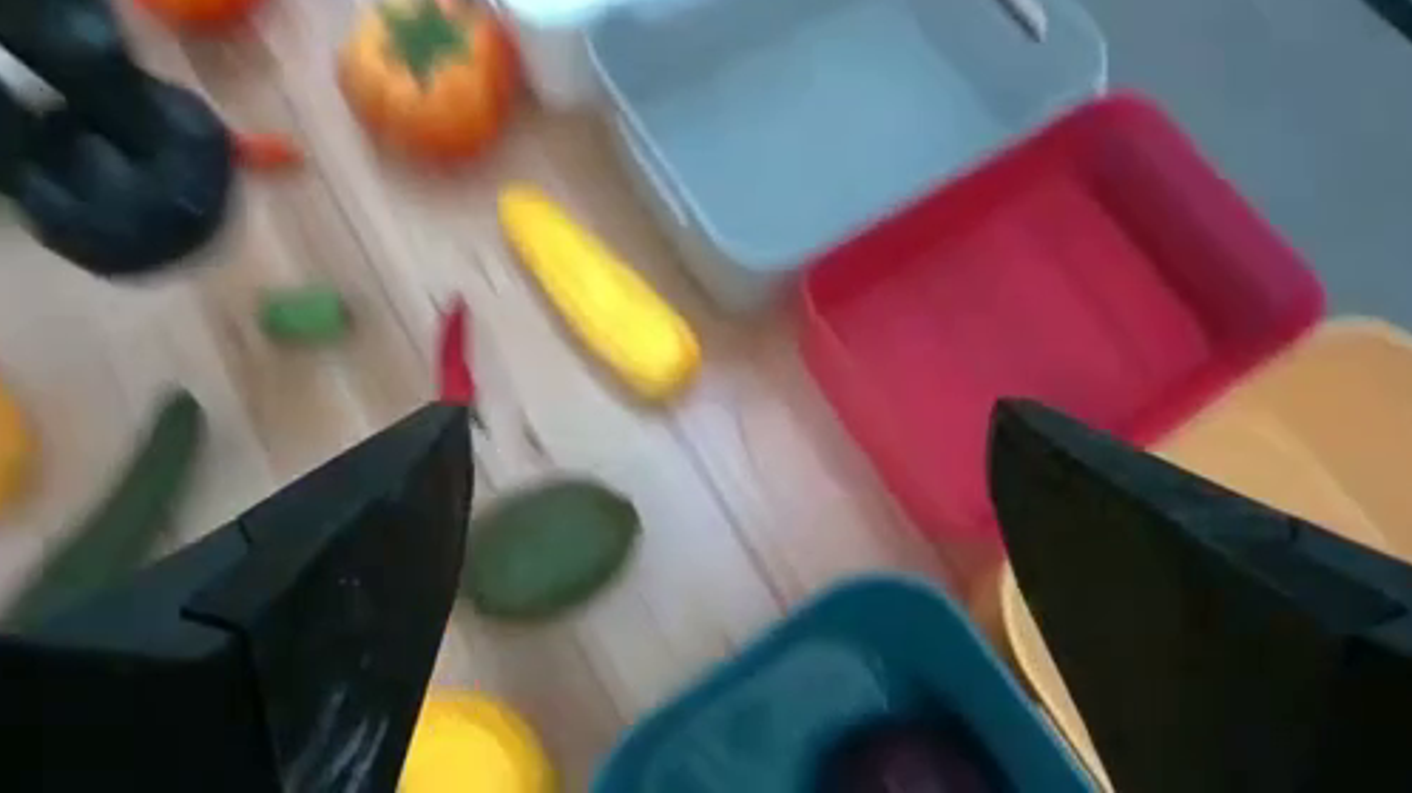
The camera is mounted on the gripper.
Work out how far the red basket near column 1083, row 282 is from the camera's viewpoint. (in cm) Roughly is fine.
43 centimeters
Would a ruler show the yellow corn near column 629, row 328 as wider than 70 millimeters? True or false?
false
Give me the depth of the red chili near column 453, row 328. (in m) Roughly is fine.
0.41 meters
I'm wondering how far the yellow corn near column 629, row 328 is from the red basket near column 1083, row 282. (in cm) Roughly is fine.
22 centimeters
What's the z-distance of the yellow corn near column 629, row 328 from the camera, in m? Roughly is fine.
0.38 meters
